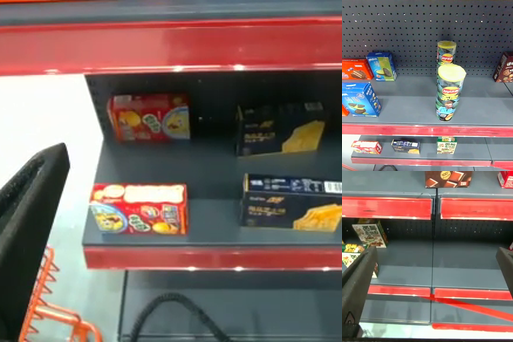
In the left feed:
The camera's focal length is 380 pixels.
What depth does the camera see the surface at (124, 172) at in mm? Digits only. 736
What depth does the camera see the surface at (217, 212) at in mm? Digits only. 679
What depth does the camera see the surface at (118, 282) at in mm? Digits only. 1039
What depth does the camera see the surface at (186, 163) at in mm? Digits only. 741
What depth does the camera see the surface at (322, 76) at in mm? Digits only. 681
